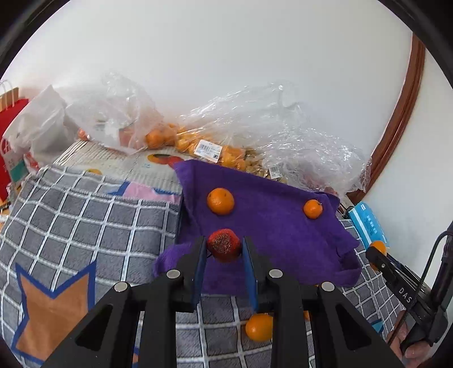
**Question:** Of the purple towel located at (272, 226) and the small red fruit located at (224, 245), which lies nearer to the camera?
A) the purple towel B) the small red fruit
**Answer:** B

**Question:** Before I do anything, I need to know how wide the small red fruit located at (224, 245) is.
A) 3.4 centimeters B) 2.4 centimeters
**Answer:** B

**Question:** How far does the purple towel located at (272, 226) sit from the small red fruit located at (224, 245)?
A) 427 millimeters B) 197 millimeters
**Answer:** B

